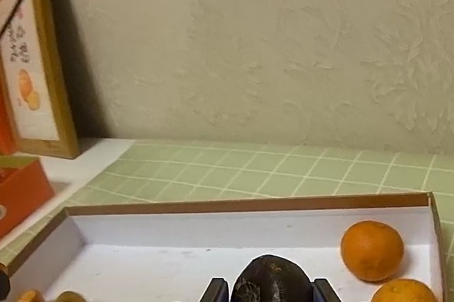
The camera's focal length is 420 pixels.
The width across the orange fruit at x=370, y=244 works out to 41 millimetres.
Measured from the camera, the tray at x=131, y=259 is 352 millimetres away.
